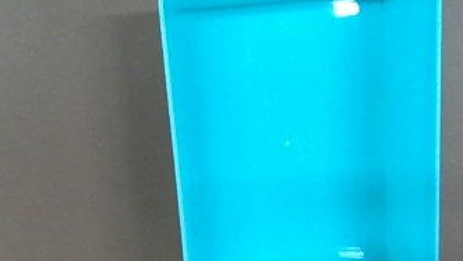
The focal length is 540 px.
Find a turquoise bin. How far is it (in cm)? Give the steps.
Position in the image: (303, 76)
Edge pixels: (175, 160), (439, 134)
Apparent size = sqrt((439 - 175)^2 + (160 - 134)^2) = 265 px
True size ≈ 25.9 cm
Distance = focal length * true size / apparent size = 540 * 25.9 / 265 = 52.8 cm
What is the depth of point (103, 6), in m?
0.549
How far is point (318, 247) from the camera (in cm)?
60.8
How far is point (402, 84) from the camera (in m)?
0.529
